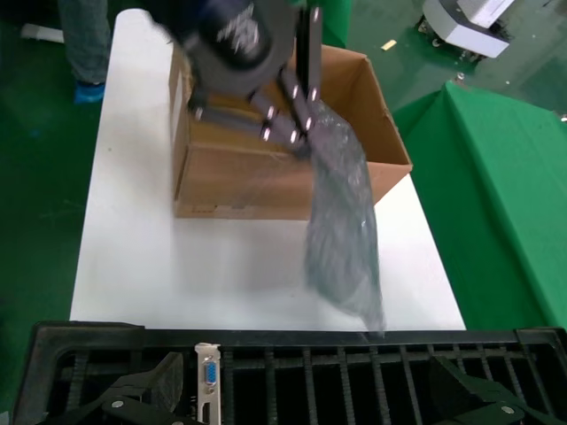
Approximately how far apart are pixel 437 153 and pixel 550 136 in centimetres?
44.6

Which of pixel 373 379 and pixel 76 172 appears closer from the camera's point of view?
pixel 373 379

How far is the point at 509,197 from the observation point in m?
0.884

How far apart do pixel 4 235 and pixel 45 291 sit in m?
0.219

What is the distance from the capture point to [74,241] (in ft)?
3.560

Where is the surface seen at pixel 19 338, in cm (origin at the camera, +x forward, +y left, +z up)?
(91.4, 70.9, -33.0)

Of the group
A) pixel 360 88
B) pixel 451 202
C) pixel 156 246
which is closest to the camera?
pixel 156 246

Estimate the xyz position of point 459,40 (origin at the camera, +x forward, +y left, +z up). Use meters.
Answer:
(2.683, -1.358, 1.365)

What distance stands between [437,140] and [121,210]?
93.4cm

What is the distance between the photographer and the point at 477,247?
2.969ft

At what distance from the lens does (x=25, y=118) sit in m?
1.223

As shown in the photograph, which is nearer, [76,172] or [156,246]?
[156,246]

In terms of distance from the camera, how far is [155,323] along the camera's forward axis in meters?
0.417

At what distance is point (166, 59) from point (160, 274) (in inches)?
16.83

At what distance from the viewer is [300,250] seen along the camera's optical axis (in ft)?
1.790

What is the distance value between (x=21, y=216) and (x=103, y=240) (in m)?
0.851

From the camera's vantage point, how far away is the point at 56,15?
1.495m

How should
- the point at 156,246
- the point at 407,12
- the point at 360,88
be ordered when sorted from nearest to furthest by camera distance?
the point at 156,246 → the point at 360,88 → the point at 407,12

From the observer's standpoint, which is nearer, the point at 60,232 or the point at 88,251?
the point at 88,251

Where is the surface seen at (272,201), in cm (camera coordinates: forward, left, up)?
(49.7, 1.8, 1.9)

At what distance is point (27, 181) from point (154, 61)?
791mm

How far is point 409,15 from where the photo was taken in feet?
9.665

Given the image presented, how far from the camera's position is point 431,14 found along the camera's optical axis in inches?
107.37
